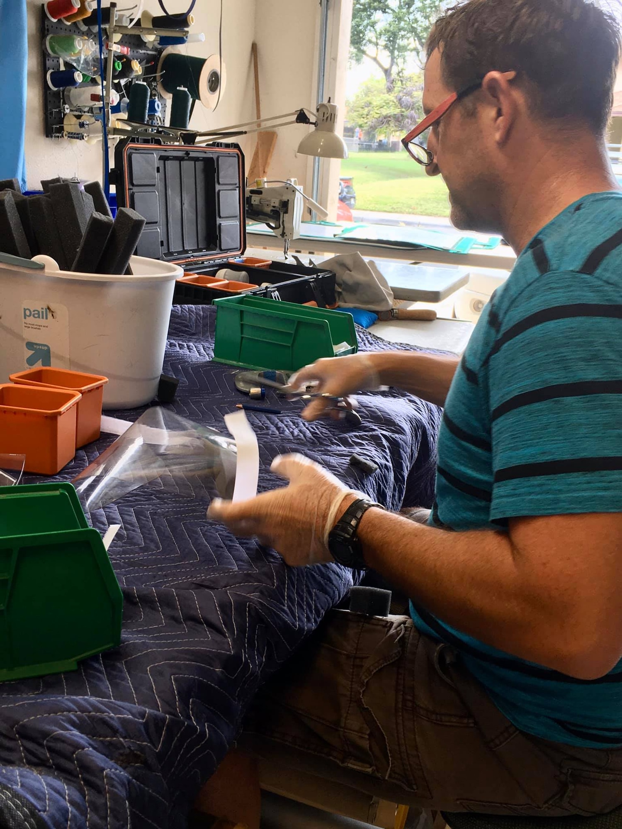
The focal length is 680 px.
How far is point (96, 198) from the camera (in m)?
1.173
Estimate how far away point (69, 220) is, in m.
1.028
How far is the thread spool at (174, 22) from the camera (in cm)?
235.7
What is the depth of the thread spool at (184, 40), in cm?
252.1
